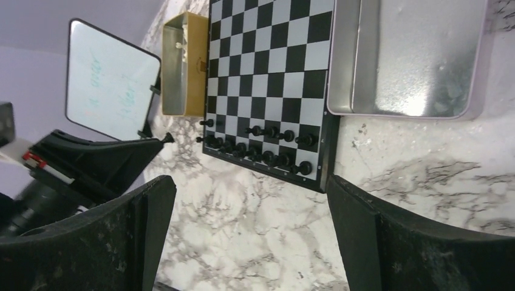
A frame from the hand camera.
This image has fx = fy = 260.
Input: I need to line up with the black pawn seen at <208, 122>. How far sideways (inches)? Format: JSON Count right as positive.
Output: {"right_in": -3}
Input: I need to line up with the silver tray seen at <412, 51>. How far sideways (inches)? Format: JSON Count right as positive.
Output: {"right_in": 6}
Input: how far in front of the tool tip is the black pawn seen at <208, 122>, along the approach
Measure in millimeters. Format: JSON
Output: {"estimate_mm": 259}
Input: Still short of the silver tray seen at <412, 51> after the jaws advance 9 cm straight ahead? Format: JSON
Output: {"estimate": true}
